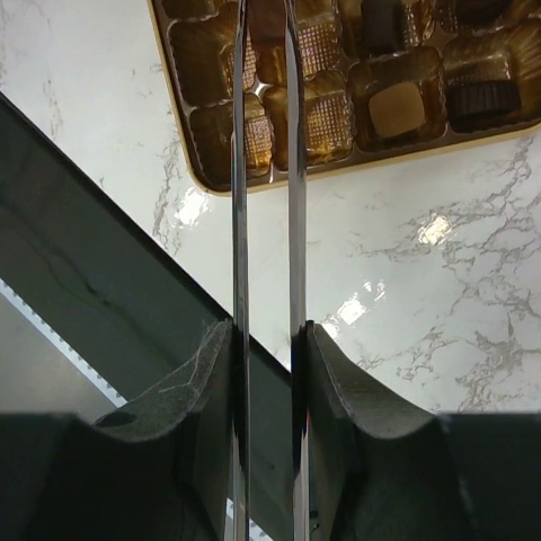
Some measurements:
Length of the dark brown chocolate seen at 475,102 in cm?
~3.4 centimetres
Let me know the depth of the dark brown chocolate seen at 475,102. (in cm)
~21.6 centimetres
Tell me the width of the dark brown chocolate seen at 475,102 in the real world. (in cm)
~1.8 centimetres
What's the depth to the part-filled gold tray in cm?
~23.2 centimetres
